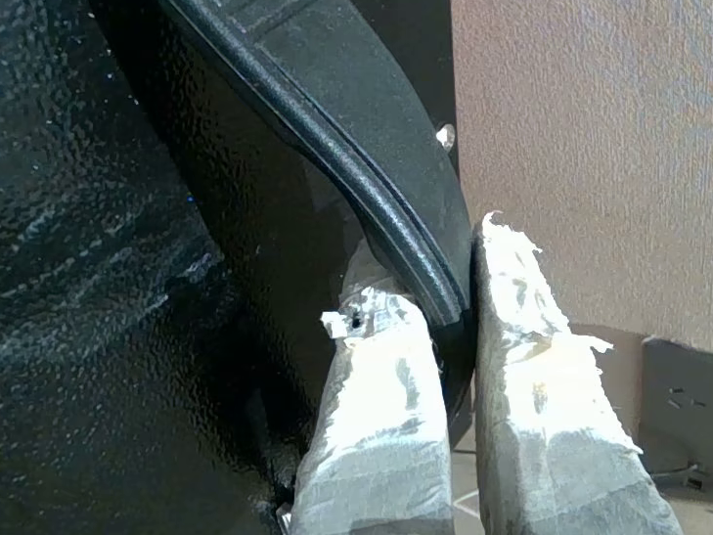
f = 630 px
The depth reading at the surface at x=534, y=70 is 0.338 metres.
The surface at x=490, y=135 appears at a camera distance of 0.381 metres.
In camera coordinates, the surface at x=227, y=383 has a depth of 0.137 metres.
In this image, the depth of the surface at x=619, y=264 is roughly 0.387 metres.
